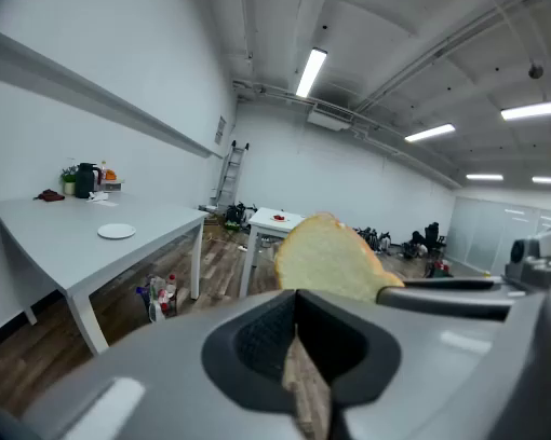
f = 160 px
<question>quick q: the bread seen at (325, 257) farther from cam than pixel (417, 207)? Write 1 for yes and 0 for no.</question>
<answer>0</answer>
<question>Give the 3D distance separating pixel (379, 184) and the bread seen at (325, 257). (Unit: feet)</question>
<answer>15.8</answer>
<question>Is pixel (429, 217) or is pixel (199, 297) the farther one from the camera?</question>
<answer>pixel (429, 217)</answer>
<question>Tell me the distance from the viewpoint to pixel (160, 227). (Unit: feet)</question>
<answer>2.2</answer>
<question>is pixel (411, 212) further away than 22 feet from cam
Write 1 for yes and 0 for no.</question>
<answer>0</answer>
